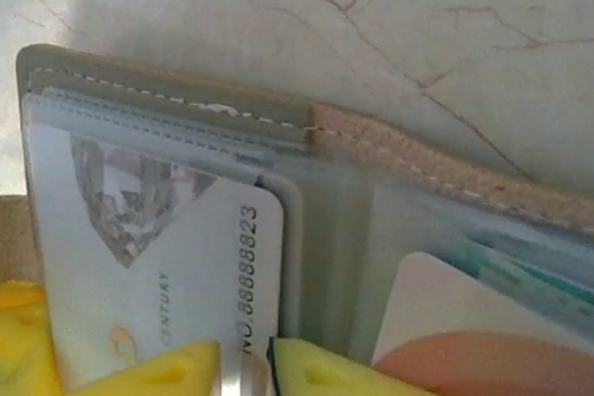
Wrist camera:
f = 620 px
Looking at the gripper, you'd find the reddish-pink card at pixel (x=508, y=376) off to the right in this shot.
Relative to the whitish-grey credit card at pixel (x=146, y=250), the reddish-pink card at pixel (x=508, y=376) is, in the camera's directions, 47 mm right, 9 mm down and 33 mm back.
